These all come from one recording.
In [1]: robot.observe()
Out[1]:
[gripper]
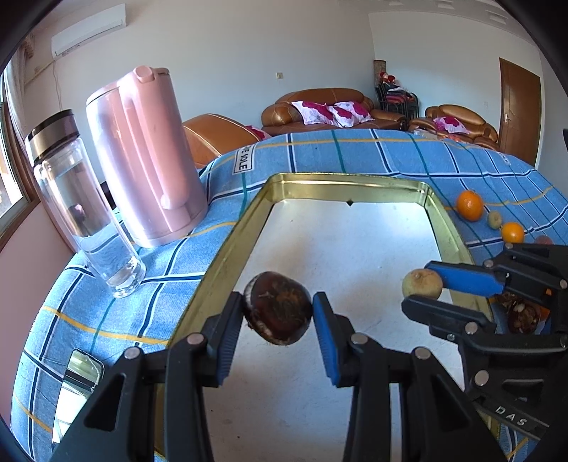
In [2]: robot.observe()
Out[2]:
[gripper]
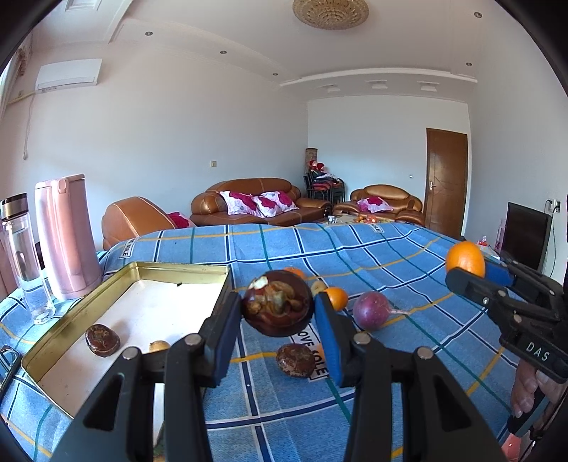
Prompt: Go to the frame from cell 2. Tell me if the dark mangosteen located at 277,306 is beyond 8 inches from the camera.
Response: no

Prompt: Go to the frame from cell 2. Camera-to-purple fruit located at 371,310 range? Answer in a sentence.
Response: The purple fruit located at 371,310 sits 9 inches from the camera.

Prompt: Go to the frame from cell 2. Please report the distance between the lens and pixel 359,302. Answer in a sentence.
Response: From the lens, pixel 359,302 is about 10 inches away.

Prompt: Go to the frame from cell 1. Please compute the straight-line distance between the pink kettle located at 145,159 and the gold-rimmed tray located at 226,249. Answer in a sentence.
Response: The actual distance between the pink kettle located at 145,159 and the gold-rimmed tray located at 226,249 is close to 6 inches.

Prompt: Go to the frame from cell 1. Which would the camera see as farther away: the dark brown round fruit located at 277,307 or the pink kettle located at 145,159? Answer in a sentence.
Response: Measured from the camera, the farther of the dark brown round fruit located at 277,307 and the pink kettle located at 145,159 is the pink kettle.

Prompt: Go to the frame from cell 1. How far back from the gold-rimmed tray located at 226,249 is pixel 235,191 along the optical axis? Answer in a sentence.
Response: The additional distance from the camera to pixel 235,191, beyond the gold-rimmed tray located at 226,249, is 6 inches.

